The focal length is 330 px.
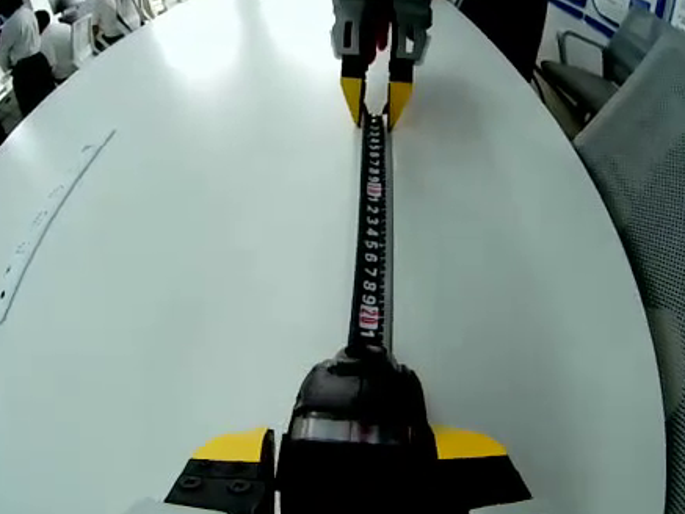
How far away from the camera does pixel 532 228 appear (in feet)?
0.708

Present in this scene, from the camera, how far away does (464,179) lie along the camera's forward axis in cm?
24.7

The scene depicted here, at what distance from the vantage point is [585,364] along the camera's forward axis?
15.6cm

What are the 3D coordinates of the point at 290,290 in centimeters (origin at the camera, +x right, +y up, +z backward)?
(-3.2, -2.1, -20.2)

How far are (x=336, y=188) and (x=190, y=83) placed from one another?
346 mm

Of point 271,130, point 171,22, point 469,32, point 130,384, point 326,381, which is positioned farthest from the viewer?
point 171,22

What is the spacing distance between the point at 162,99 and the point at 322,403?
1.580 feet

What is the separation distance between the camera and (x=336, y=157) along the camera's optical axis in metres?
0.271

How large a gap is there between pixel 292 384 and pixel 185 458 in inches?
3.08

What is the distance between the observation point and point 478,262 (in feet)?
0.666

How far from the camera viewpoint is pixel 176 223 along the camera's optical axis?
0.803 ft

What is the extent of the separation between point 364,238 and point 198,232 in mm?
126

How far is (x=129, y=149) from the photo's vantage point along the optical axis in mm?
326

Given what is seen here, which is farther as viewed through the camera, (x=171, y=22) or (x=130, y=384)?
(x=171, y=22)

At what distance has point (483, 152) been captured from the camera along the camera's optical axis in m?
0.266

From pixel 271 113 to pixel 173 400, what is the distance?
28.4 cm

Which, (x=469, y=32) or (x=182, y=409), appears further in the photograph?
(x=469, y=32)

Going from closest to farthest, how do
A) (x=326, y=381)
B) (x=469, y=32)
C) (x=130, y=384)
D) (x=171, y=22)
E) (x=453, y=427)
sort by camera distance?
(x=326, y=381)
(x=453, y=427)
(x=130, y=384)
(x=469, y=32)
(x=171, y=22)

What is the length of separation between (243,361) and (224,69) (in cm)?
43.8

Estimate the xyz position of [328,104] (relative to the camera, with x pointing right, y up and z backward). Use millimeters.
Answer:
(-17, 162, -326)

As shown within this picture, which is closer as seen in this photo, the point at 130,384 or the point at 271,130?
the point at 130,384

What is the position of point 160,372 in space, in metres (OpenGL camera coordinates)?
(-0.114, -0.070, -0.176)

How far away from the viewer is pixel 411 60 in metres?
0.255
